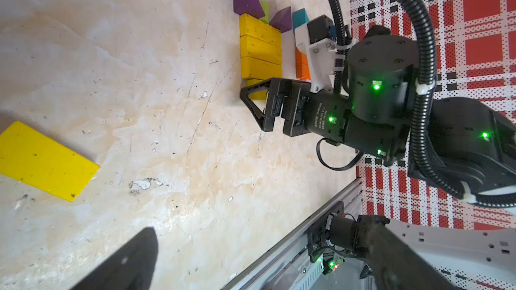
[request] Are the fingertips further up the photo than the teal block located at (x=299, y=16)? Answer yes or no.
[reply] No
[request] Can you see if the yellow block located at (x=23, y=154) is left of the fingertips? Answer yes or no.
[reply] Yes
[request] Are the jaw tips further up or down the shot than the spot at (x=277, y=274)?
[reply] Up
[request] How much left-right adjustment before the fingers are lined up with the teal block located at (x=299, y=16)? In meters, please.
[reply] Right 0.074 meters
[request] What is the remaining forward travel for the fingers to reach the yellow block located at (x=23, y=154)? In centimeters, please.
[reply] About 6.0 centimeters
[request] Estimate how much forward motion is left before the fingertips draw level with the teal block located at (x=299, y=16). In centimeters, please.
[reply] About 41.4 centimeters
